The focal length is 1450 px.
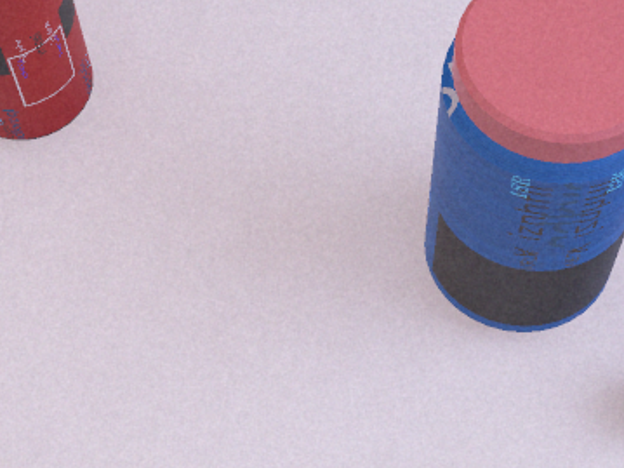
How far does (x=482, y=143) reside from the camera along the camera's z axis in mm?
430

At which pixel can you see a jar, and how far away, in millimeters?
(544, 141), 412 millimeters

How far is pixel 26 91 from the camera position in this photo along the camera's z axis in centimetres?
53.9

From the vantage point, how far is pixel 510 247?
468 millimetres

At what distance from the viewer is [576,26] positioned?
16.82 inches

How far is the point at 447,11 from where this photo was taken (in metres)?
0.596

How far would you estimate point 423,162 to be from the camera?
56.4cm

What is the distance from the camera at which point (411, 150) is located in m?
0.566

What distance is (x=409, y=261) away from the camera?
1.786 feet

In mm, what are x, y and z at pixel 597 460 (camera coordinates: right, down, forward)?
(99, 79, 508)
